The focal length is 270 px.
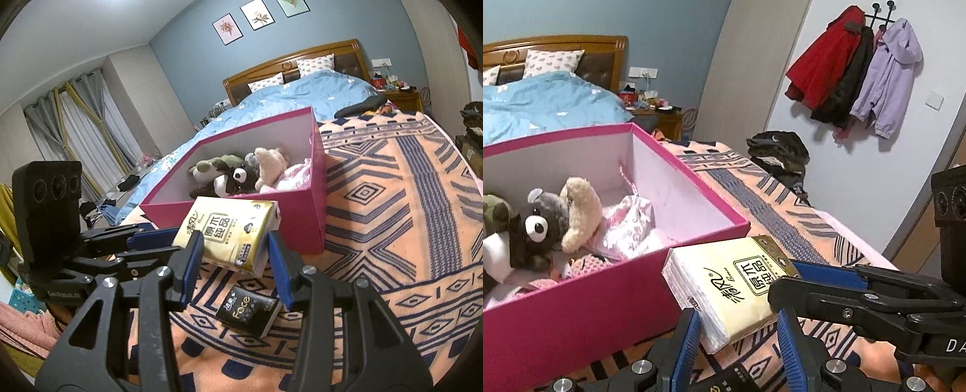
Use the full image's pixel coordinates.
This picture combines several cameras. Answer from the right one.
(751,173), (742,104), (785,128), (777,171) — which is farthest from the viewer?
(742,104)

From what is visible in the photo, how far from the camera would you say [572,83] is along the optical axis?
135.3 centimetres

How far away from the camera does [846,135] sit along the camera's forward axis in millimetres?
1430

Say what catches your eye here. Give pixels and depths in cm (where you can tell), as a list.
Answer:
- yellow tissue pack (727, 287): 11.9 cm
- patterned blanket (827, 223)
- open pink box (540, 332): 11.8 cm
- blue quilt (497, 113)
- pale pink cloth (633, 227): 27.9 cm

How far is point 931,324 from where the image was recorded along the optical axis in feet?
0.243

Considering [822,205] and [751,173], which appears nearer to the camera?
[751,173]

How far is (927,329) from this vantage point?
7.4 cm

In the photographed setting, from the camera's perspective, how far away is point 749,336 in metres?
0.233

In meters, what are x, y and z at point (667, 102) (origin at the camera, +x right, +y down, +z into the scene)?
(-0.502, -0.852, 2.297)

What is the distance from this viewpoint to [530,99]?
1.128 metres

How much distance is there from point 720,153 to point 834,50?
1.140m

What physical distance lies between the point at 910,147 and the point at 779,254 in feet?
4.533

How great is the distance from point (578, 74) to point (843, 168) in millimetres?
1875

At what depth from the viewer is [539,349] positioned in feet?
0.402

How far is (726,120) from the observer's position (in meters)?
2.200

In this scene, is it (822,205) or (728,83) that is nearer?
(822,205)

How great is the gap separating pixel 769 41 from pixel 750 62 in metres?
0.234

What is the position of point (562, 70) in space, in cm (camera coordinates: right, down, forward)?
(-102.9, -85.4, 138.0)
